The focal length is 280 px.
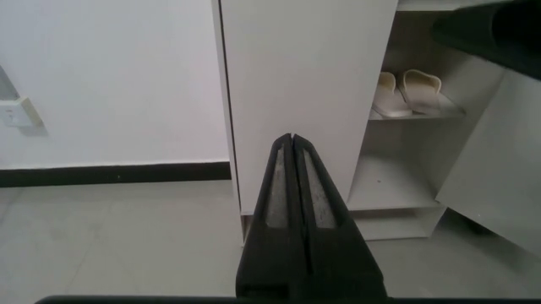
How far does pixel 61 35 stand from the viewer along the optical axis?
1.939ft

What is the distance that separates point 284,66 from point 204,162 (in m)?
0.49

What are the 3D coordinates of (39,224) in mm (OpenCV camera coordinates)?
(-621, 184, 749)

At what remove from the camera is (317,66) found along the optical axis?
40.1cm

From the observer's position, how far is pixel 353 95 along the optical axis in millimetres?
437

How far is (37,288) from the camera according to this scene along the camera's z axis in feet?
2.06

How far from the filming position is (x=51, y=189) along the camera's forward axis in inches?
32.72

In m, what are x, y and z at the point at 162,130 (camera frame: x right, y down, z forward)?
(-0.286, -0.070, 0.749)

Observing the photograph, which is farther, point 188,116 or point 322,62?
point 188,116

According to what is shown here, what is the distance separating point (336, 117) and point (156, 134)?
0.51 m

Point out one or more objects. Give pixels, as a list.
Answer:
- shelf (423, 117)

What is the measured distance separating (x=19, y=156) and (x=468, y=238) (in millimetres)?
1241

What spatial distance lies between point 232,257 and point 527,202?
603mm

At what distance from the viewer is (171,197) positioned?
0.81 m

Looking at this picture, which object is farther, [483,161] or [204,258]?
[204,258]

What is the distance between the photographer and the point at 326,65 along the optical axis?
1.319 feet

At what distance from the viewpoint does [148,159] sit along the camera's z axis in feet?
2.63

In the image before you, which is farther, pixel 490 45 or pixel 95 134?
pixel 95 134
